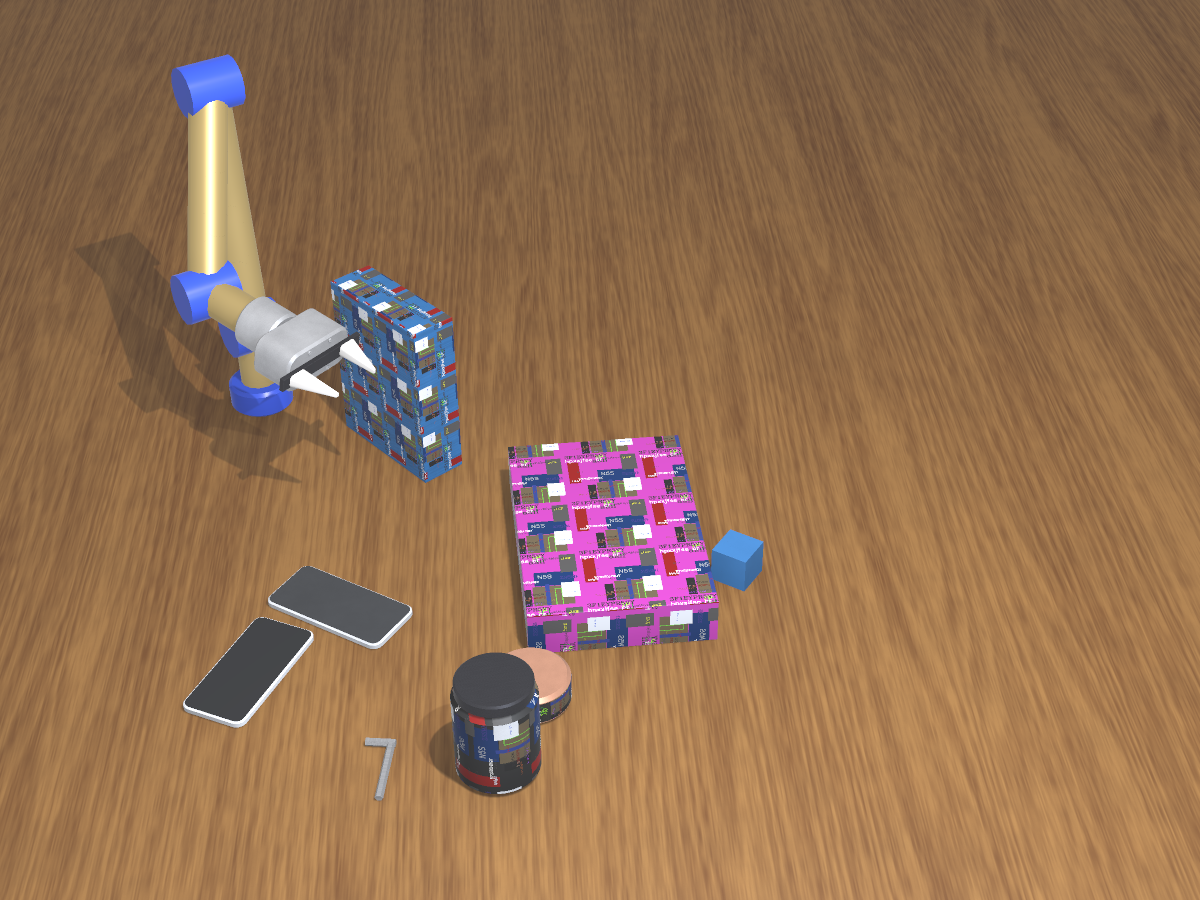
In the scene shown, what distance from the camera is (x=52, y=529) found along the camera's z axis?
209.2 cm

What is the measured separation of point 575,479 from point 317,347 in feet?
1.079

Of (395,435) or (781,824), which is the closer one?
(781,824)

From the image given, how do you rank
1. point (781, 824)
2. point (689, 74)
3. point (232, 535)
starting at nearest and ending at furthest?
point (781, 824) < point (232, 535) < point (689, 74)

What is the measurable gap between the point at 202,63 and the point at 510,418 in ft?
1.859

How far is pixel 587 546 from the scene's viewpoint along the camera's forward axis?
6.470ft

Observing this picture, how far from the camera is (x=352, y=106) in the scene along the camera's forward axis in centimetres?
299.0

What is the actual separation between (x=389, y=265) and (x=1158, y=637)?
119.8cm

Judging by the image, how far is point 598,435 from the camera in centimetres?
223.2

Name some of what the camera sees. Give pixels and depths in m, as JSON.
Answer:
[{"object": "phone", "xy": [340, 607], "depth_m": 1.964}]

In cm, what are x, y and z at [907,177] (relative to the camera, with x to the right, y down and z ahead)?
(47.3, -41.9, 277.2)

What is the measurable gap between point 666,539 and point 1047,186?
1097 mm

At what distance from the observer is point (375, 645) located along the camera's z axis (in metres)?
1.917

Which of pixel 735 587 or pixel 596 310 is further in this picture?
pixel 596 310

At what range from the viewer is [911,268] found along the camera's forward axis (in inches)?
100.45

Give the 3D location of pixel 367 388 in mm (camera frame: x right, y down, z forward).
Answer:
(-280, -74, 2169)

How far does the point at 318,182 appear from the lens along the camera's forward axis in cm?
277.6

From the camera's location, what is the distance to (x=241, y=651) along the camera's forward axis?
190.9 cm
